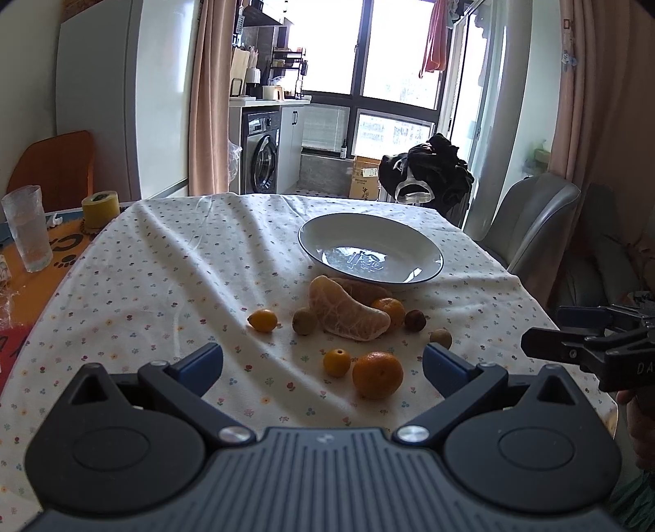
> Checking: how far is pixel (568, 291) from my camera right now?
~107.0 cm
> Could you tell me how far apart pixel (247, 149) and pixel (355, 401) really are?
~176.8 cm
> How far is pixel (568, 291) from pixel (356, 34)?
~276.8 cm
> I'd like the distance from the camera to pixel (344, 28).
~223.6 cm
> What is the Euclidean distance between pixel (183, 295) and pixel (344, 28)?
~307.3 cm
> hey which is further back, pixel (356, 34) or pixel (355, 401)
pixel (356, 34)
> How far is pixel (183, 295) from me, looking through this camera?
~33.7 cm
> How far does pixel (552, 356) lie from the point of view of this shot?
~14.1 cm
